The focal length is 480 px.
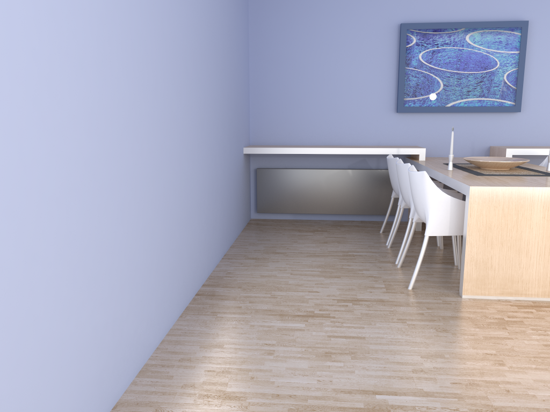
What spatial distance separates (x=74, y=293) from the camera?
1.58 m

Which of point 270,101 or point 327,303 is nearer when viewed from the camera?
point 327,303

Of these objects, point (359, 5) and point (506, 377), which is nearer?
point (506, 377)

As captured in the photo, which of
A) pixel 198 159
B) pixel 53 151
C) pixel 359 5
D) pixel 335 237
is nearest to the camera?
pixel 53 151

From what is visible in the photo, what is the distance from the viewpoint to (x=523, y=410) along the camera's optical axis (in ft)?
6.10

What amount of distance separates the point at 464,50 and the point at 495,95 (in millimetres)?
568

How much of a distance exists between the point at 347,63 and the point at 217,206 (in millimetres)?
2381

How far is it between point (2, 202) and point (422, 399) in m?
1.68

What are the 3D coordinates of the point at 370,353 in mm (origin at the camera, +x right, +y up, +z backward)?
(466, -717, -2316)

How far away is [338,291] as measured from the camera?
3149 mm

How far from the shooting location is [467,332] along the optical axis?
2535 mm

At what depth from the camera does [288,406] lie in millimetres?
1888

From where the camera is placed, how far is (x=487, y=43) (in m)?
4.85

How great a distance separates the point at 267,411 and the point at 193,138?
1.73 metres

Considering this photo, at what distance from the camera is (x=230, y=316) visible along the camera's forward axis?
2749 millimetres

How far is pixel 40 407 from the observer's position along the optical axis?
1.39m

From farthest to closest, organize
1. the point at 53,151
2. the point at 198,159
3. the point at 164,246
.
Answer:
the point at 198,159
the point at 164,246
the point at 53,151

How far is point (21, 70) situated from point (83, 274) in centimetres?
70

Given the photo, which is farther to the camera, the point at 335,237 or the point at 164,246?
the point at 335,237

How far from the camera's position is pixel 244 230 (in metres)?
4.90

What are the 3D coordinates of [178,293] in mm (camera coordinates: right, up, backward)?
(-552, -500, -2728)

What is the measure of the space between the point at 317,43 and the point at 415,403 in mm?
4052

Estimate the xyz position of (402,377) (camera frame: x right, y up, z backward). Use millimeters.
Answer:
(559, -756, -2098)
